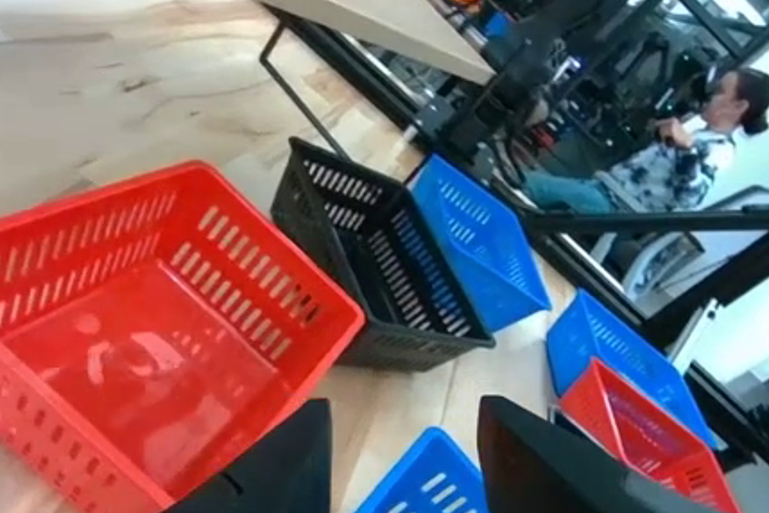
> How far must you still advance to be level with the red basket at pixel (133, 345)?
15.0 cm
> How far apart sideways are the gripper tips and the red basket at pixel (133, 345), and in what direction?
left 11.1 cm
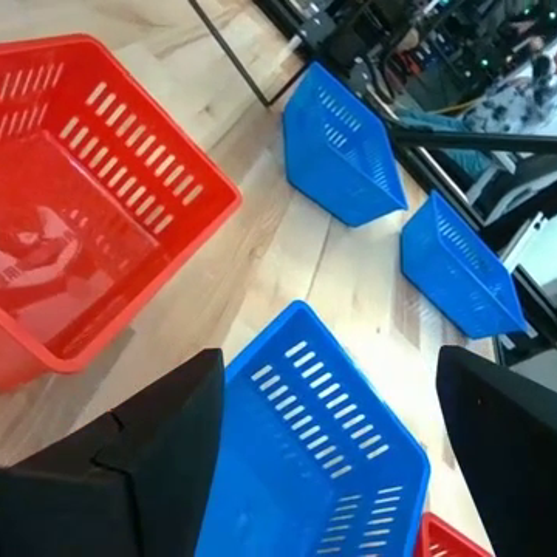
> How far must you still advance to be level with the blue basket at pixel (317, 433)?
13.7 cm
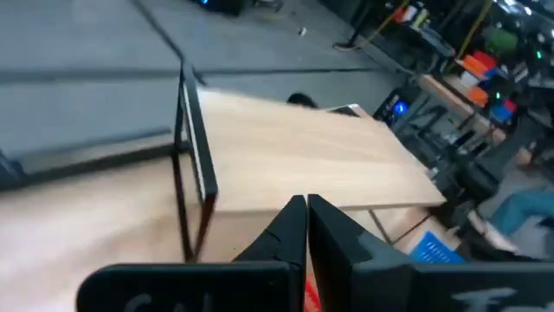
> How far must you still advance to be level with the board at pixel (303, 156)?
26.0 cm
